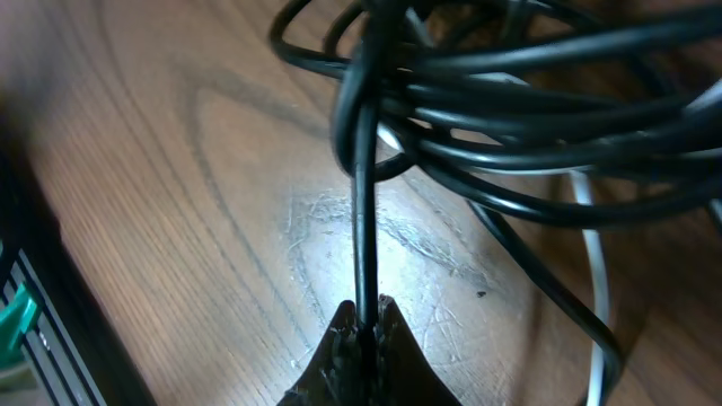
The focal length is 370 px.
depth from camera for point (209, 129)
about 0.185 meters

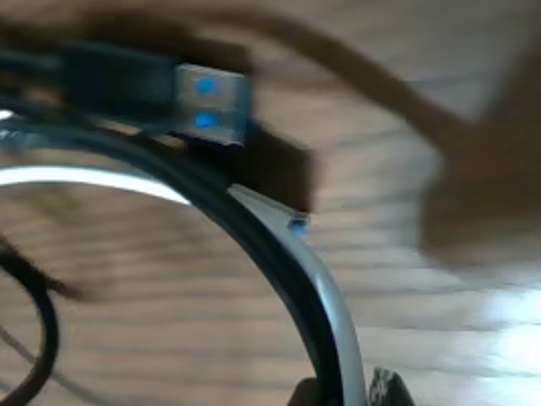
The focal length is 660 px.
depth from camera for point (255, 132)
about 0.118 meters

